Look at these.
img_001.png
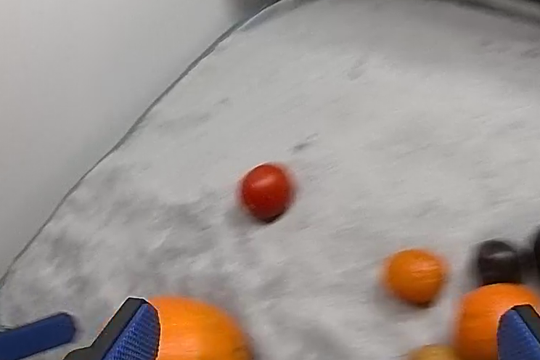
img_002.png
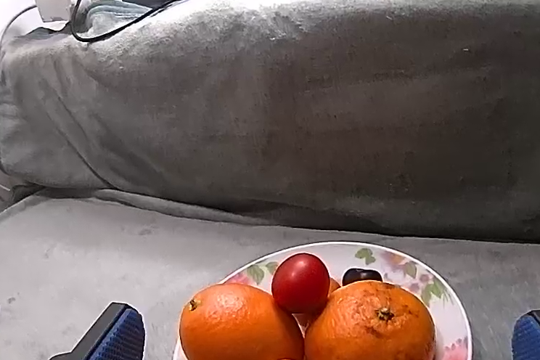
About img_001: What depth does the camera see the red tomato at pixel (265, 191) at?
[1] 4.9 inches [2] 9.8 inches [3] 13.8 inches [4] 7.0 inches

2

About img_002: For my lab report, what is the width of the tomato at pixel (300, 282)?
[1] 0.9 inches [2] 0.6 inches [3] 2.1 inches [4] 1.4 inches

4

